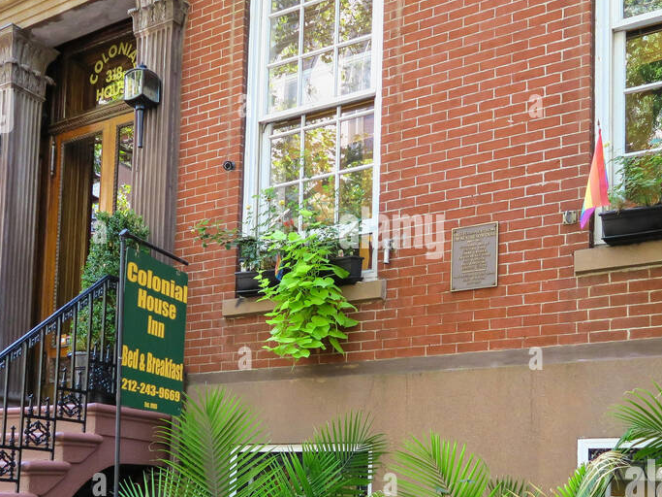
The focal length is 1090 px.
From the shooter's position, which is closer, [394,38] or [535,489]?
[535,489]

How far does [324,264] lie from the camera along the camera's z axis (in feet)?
23.9

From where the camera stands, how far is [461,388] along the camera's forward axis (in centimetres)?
671

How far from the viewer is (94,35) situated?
1039cm

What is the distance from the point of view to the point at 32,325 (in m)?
10.2

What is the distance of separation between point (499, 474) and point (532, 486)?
2.13 ft

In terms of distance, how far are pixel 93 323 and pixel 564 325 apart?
3805 millimetres

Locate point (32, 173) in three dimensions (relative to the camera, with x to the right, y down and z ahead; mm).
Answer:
(-2764, -694, 10341)

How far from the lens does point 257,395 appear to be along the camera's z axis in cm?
779

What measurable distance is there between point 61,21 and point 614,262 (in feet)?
19.8

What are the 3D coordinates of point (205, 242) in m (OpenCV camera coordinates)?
(-0.94, -0.05, 8.33)

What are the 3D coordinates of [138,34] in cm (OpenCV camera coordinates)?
(-160, -177, 923)

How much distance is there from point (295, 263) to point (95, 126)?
137 inches

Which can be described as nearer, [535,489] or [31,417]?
[535,489]

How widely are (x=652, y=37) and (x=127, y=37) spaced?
5323mm

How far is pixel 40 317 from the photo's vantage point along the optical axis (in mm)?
10427

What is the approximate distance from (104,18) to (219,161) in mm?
2431

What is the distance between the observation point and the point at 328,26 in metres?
8.12

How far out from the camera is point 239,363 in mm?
7970

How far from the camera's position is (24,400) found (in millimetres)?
8727

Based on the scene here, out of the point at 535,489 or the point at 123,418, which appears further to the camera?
the point at 123,418
